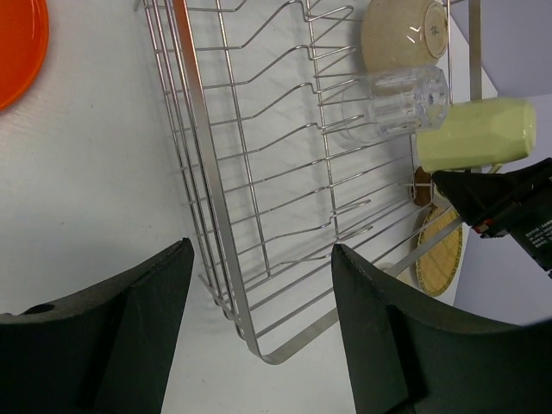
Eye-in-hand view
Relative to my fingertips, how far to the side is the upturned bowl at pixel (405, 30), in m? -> Right 0.146 m
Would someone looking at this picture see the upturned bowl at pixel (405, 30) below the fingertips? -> No
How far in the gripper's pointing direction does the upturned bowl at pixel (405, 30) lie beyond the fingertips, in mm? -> About 307 mm
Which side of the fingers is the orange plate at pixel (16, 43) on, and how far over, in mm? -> Left 158 mm
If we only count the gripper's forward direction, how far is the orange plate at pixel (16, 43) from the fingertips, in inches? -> About 5.1 in
